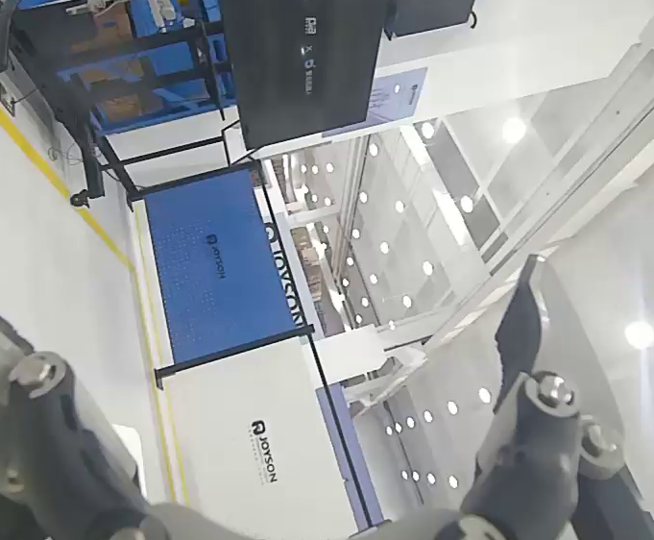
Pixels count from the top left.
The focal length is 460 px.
Which sits closer to the camera, the spot at pixel (390, 283) or the spot at pixel (202, 495), in this frame?
Answer: the spot at pixel (202, 495)
distance from camera to the spot at pixel (380, 204) in m?
Answer: 7.66 m
What's the depth of the spot at pixel (444, 395) in this frame in m?
Answer: 7.91 m
Of the two, the spot at pixel (90, 66) and the spot at pixel (381, 71), which is closest to the camera?
Answer: the spot at pixel (90, 66)
Camera distance of the spot at pixel (251, 389) in m?
Answer: 3.10 m
